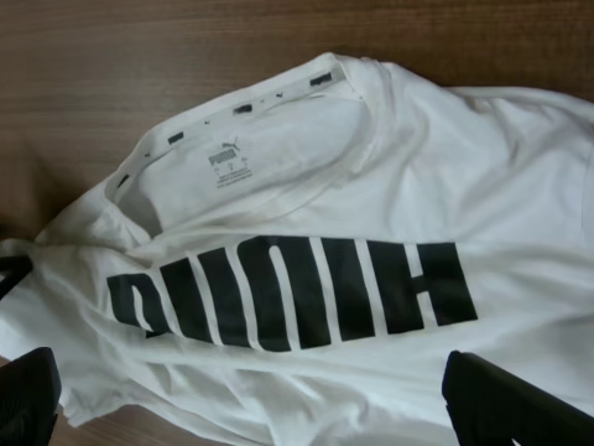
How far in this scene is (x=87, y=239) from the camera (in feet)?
1.09

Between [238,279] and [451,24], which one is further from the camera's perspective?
[238,279]

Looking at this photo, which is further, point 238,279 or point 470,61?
point 238,279

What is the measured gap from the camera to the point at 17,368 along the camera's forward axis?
2.92 inches

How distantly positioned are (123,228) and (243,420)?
0.580 feet

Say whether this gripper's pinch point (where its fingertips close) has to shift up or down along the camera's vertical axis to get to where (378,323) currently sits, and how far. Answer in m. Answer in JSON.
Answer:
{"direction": "down", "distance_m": 0.028}

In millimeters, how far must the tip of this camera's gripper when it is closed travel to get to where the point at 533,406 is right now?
54

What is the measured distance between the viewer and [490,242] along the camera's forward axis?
0.24m

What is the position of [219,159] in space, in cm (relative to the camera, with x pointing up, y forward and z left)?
(4.6, 28.6, 5.6)

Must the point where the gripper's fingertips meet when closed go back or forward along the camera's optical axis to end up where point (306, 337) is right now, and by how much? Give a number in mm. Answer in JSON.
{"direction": "forward", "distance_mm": 170}

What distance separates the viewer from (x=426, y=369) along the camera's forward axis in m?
0.25

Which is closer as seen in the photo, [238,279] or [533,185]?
[533,185]

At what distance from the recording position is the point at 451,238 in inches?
9.84

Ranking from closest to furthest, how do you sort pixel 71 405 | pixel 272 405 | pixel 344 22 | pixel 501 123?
pixel 501 123 < pixel 344 22 < pixel 272 405 < pixel 71 405

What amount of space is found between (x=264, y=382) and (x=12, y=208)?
283 millimetres

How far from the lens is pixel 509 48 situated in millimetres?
229

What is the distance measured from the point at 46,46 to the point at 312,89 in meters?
0.23

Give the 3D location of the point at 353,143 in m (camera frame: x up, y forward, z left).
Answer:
(0.050, 0.257, -0.035)

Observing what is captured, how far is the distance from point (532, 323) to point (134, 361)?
0.28 m

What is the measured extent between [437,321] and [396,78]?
0.14 metres

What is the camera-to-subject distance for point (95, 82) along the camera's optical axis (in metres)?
0.31

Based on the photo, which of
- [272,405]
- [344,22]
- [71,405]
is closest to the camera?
[344,22]

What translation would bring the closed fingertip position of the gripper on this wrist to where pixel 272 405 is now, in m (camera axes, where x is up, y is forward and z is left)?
(-0.091, 0.180, 0.008)

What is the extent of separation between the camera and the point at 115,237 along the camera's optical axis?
0.32 m

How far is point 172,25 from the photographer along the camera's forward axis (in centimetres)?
28.1

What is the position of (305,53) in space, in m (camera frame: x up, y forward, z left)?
(0.109, 0.259, -0.005)

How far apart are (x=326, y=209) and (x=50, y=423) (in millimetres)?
206
